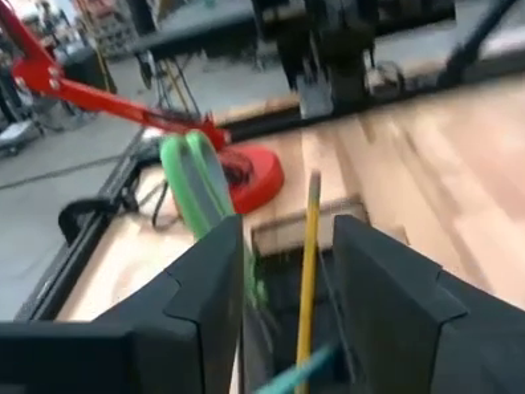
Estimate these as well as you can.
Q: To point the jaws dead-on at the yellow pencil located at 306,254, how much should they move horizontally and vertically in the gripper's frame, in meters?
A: Right by 0.025 m, down by 0.093 m.
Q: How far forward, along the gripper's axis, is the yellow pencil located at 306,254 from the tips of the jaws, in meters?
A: 0.139 m.
